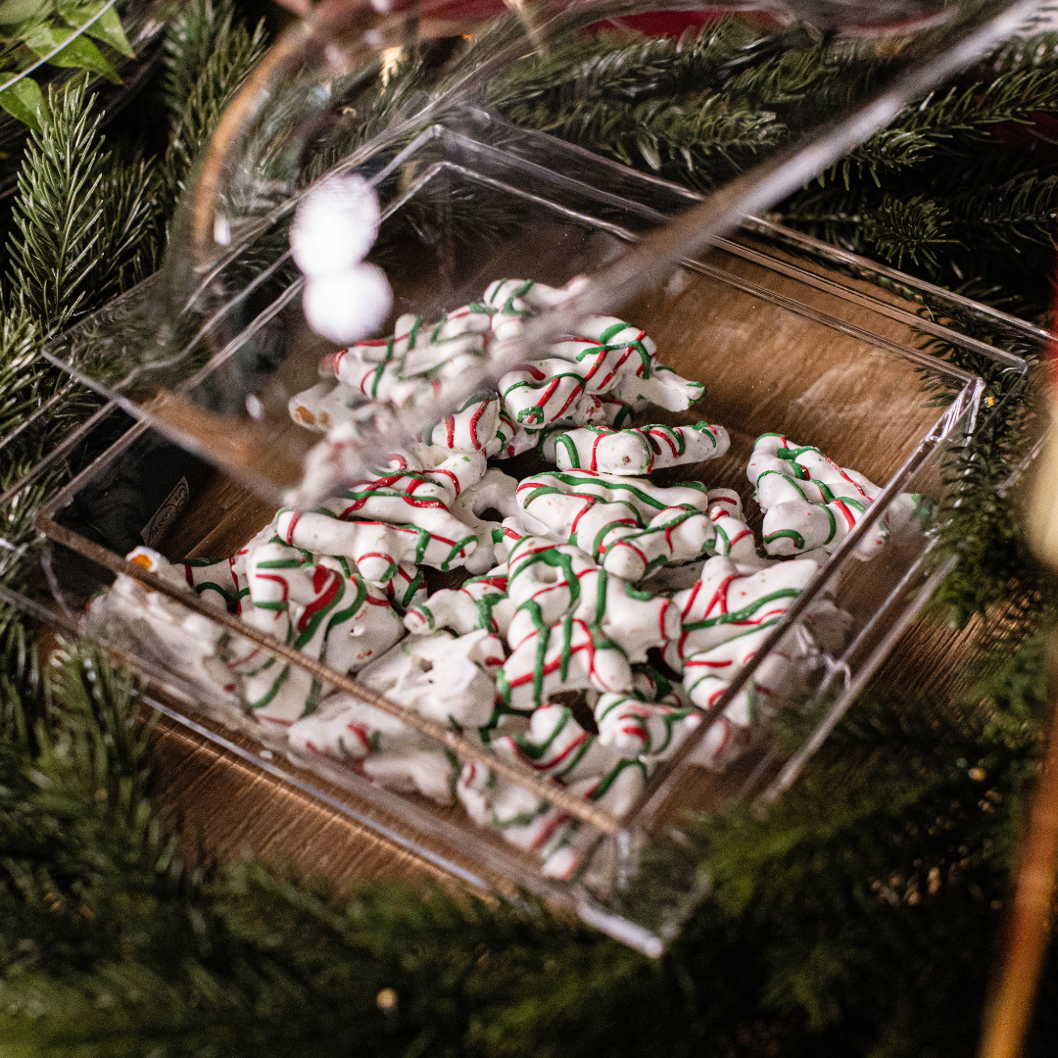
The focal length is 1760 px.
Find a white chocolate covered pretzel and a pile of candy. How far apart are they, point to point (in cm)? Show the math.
White chocolate covered pretzel: at (621, 517), depth ≈ 47.5 cm
Pile of candy: at (528, 579), depth ≈ 46.0 cm
Gap across the image ≈ 3.0 cm
Depth gap = 47.5 - 46.0 = 1.5 cm
Distance = √(gap across the image² + depth gap²) = √(3.0² + 1.5²) = 3.4 cm
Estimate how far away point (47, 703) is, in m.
0.444
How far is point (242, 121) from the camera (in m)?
0.453
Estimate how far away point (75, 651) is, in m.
0.445
